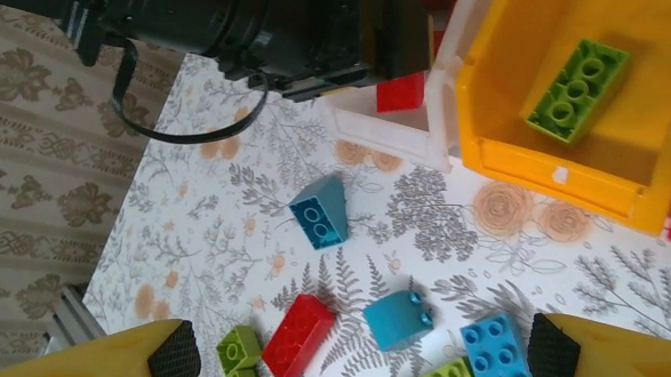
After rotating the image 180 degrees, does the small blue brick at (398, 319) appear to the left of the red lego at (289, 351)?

yes

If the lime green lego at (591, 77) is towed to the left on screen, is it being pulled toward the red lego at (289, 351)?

yes

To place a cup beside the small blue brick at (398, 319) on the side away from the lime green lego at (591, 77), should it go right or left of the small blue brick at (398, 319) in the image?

left

